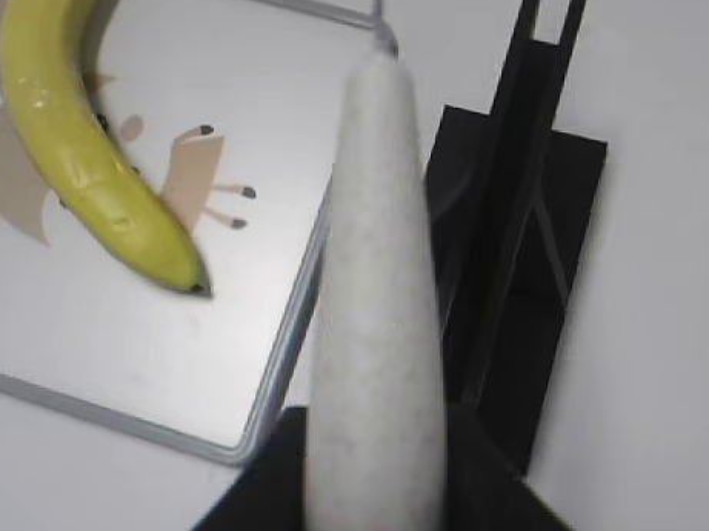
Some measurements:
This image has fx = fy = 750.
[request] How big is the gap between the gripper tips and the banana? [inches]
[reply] 12.7
